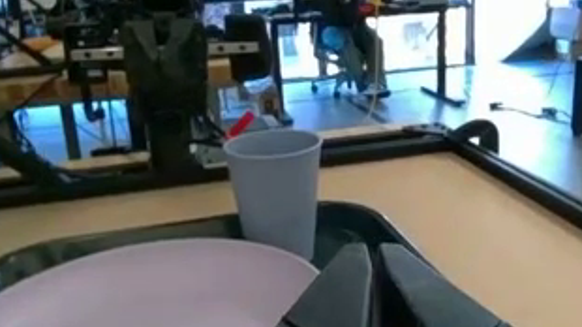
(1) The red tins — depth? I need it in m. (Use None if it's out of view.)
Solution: None
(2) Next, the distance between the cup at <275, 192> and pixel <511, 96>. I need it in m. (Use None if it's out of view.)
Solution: 3.85 m
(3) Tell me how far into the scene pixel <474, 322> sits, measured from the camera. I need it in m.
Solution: 0.07 m
